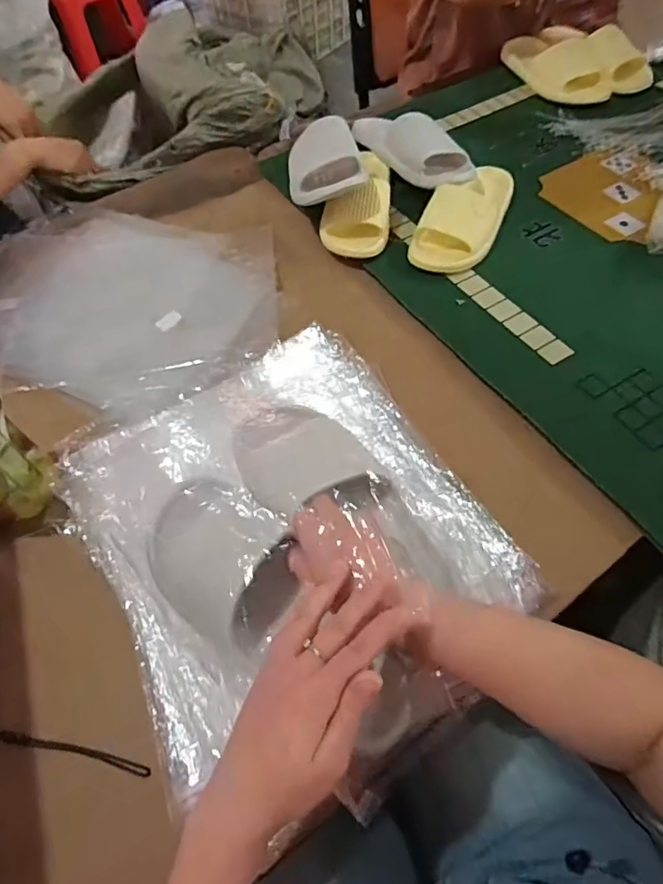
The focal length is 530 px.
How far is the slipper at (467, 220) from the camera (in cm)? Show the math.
Opposite edges: (489, 166), (435, 273)
Physical size across the line of sight ≈ 17.8 cm
Size in the image = √((489 − 435)² + (273 − 166)²) = 120 px
Depth = focal length × physical size ÷ size in the image = 530 × 17.8 ÷ 120 = 78.6 cm
